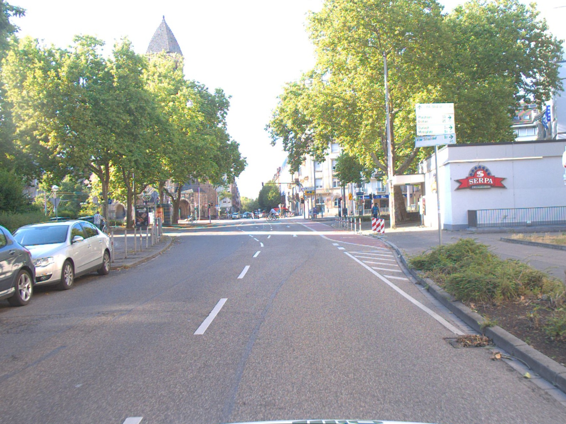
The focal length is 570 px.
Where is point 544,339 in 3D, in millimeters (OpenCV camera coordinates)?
(2875, 1343, 6179)

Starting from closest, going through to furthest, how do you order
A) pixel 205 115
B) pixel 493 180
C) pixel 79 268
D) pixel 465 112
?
1. pixel 79 268
2. pixel 493 180
3. pixel 465 112
4. pixel 205 115

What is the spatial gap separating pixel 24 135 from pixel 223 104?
33.8 meters

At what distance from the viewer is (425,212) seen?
130ft

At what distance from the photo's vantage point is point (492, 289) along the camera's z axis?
863 centimetres

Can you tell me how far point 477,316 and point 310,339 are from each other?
2429 mm

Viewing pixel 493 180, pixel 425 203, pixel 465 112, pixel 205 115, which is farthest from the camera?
pixel 205 115

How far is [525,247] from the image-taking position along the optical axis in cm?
1850

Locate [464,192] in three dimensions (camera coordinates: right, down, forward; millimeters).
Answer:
(9740, -1012, 30313)

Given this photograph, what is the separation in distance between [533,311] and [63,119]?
4423 centimetres

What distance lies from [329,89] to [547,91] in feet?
52.6

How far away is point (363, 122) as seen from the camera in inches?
1433

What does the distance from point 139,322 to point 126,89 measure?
48332 millimetres

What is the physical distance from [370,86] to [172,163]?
30.1 metres

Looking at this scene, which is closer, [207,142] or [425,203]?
[425,203]

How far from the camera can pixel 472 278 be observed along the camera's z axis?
28.8 ft

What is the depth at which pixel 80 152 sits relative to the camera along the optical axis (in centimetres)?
4647

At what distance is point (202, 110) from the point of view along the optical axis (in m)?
75.7

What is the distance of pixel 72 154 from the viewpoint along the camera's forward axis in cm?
4705

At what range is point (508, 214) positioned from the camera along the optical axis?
30.1 meters

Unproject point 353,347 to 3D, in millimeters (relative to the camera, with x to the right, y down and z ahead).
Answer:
(807, 1469, 6482)

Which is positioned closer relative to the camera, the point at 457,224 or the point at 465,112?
the point at 457,224

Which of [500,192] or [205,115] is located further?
[205,115]
